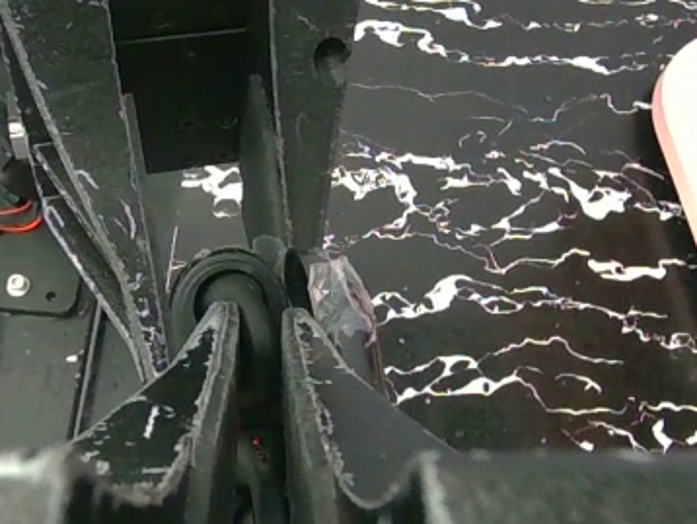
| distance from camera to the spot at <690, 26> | 64.1 centimetres |
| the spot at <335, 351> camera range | 11.7 centimetres |
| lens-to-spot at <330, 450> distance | 8.1 centimetres |
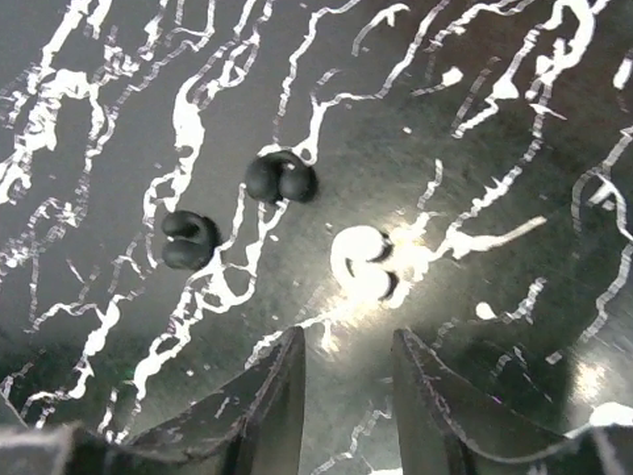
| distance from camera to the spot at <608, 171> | 17.2 centimetres |
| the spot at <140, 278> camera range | 24.8 centimetres |
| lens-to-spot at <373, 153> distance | 20.8 centimetres |
